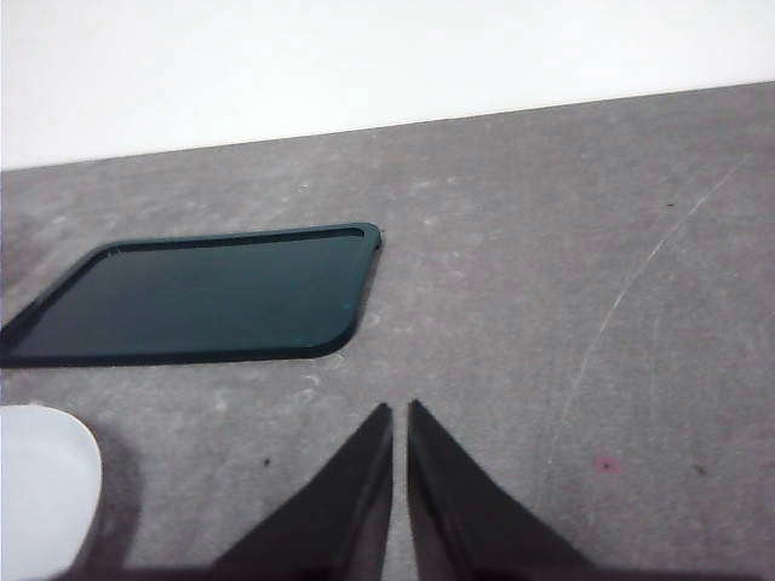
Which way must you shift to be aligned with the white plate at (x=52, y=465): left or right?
left
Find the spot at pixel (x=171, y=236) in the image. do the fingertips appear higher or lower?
lower
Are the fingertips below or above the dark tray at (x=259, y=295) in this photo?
below
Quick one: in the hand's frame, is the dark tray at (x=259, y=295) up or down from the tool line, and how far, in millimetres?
74 mm down
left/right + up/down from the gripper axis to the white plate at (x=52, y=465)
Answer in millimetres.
180 mm to the left, 117 mm down
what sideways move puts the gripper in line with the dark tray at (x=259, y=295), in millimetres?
99 mm to the left
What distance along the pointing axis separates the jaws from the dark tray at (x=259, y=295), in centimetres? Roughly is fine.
26 cm
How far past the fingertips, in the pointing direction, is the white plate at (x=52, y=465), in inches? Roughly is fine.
5 in
